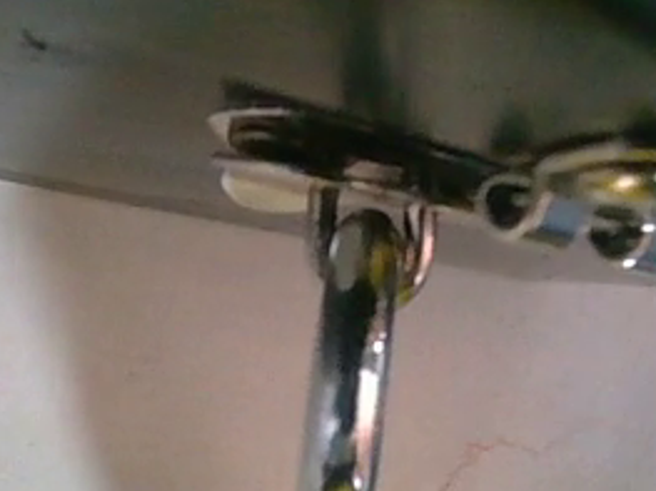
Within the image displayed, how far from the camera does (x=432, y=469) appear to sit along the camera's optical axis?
16.0 centimetres

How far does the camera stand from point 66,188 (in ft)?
0.344

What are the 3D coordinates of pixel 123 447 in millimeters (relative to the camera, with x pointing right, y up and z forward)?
(-25, -24, 116)

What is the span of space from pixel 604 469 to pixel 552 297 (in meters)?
0.044

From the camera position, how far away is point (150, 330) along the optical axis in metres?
0.118

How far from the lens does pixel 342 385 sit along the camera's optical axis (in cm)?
7.7

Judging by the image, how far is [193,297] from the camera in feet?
0.403

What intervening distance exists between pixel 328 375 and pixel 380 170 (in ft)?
0.054

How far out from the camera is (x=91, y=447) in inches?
4.43

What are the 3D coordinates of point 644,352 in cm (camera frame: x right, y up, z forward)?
(6.9, -2.3, 21.3)

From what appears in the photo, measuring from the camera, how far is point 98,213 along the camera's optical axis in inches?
4.43

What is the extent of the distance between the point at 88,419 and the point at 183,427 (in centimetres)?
1.4

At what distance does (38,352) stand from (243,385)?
0.031 metres

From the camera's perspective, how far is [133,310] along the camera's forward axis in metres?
0.116

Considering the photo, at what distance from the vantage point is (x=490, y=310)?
17.0cm

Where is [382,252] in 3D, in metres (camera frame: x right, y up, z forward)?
(0.004, -0.001, 0.079)
